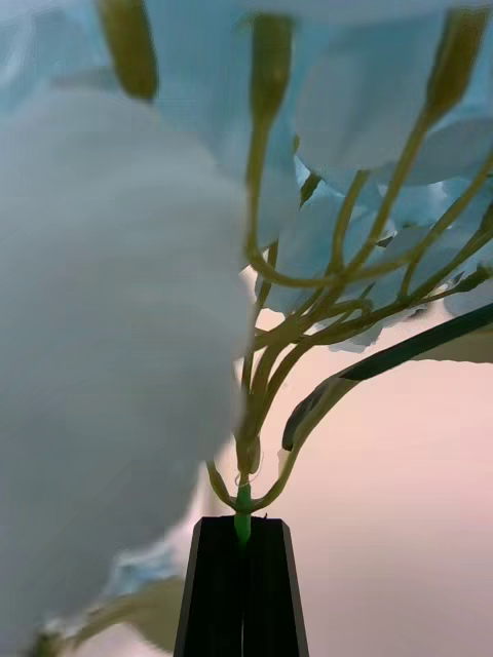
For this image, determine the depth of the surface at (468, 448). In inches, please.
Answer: 14.6 inches.
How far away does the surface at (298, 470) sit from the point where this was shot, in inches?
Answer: 15.0 inches.
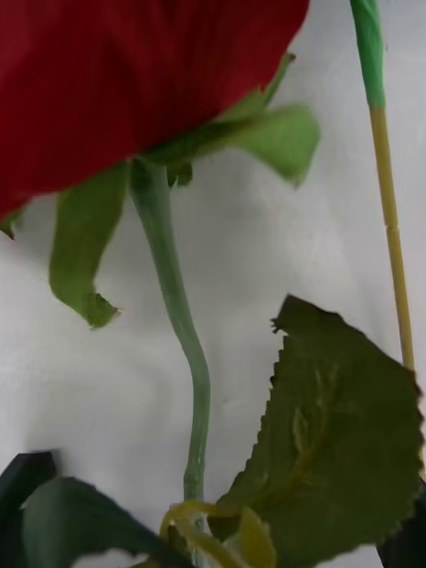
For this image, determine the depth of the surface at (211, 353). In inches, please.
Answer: 4.3 inches.
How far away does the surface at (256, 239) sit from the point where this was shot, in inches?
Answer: 4.2 inches.
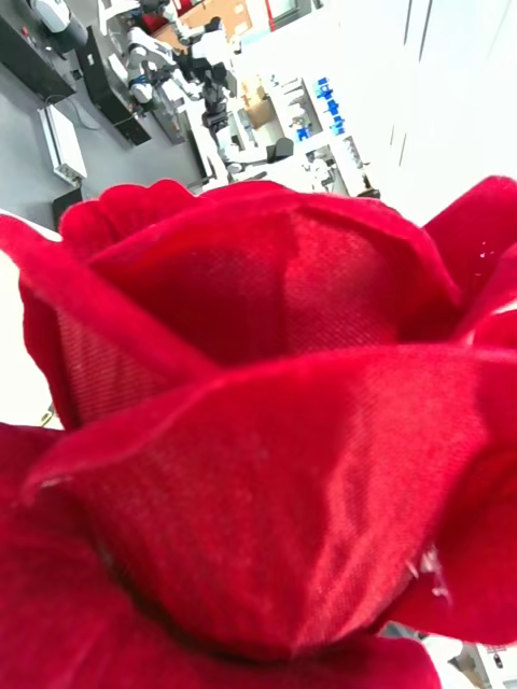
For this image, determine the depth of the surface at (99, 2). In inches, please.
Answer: 158.2 inches.
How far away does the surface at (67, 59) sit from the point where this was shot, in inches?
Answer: 100.1 inches.
